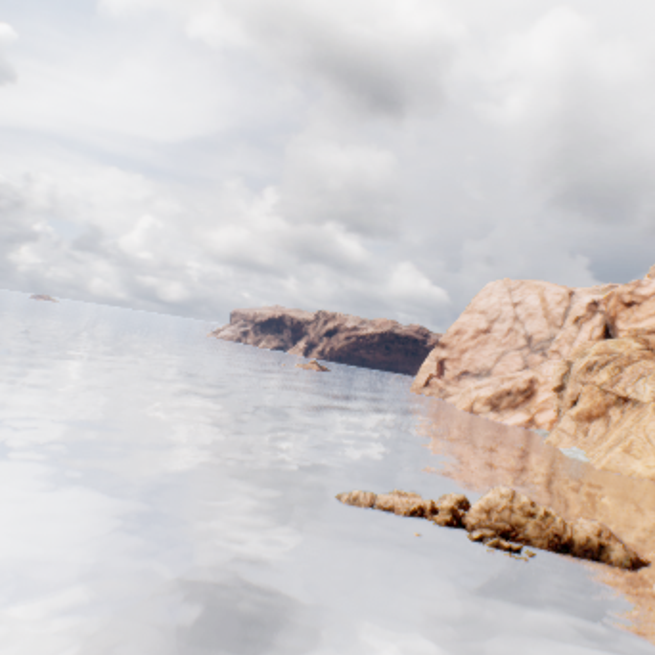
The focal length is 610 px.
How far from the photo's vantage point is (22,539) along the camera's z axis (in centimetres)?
2589

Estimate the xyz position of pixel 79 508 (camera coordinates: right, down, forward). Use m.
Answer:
(-11.86, 8.37, 30.40)

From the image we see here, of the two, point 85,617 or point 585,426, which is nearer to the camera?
point 85,617

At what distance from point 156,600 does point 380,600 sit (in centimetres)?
879

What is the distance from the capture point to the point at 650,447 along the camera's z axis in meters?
68.3

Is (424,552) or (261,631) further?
(424,552)

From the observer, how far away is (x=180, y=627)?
21.3 metres

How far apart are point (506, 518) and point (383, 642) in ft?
54.8

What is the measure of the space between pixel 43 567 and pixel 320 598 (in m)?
10.4

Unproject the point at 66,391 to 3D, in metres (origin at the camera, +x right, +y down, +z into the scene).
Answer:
(-25.89, 5.90, 61.45)

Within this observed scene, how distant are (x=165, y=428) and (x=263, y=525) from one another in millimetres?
22358

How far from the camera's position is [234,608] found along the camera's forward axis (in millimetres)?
23275

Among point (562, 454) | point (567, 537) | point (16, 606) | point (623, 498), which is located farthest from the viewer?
point (562, 454)

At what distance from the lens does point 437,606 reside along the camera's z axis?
2642 cm

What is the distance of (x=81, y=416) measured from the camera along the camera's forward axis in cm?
5100

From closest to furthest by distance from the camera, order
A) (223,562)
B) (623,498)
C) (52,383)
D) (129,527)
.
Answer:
(223,562), (129,527), (623,498), (52,383)

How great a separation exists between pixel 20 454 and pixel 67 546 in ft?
45.7

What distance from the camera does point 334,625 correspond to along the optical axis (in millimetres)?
23270

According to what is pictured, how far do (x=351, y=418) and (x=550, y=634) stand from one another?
50557mm

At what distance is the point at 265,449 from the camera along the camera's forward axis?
50.5 m

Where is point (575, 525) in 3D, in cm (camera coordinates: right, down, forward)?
(1440, 1121, 3770)

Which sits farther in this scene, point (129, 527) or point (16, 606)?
point (129, 527)

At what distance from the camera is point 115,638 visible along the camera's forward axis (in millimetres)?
20001
